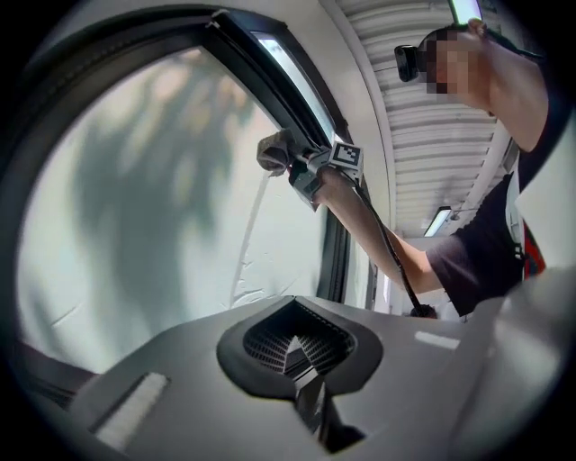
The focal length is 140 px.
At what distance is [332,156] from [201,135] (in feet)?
0.920

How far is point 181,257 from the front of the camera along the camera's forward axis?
194 millimetres

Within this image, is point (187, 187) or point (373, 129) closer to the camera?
point (187, 187)

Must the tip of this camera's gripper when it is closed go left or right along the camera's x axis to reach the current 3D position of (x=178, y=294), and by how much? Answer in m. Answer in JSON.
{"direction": "left", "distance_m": 0.199}

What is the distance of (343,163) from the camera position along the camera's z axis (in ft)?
0.849

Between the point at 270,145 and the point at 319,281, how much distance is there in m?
0.544

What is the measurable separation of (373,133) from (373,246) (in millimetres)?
1432

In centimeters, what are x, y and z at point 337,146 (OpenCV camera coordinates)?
(10.7, -18.2, 26.4)

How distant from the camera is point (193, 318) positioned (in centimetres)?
19.2

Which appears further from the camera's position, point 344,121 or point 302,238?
point 344,121

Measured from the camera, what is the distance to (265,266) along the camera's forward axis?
344 mm

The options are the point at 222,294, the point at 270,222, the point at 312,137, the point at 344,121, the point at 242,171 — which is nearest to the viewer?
the point at 222,294

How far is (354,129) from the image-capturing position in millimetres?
1074

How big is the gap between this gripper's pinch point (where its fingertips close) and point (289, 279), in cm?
32.6

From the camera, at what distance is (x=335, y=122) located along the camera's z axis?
1.032 m

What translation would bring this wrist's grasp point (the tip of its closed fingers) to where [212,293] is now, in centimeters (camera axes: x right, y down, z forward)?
(-15.8, 7.3, 12.1)

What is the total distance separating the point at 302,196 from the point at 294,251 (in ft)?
0.686

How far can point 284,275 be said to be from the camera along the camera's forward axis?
40.2cm

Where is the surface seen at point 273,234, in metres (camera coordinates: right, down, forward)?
(-0.045, 0.017, 0.374)

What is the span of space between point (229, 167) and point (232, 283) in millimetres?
253

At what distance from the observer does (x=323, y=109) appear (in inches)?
33.72

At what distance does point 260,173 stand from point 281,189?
87 millimetres

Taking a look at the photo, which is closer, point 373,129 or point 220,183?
point 220,183

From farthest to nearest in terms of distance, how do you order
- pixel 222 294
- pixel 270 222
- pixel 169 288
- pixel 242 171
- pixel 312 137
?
pixel 312 137 → pixel 270 222 → pixel 242 171 → pixel 222 294 → pixel 169 288

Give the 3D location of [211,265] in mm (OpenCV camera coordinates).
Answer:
(-150, 71, 237)

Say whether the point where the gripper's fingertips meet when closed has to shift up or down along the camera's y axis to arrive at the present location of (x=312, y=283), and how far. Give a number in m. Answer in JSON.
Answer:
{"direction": "down", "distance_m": 0.173}

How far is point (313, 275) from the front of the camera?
542 mm
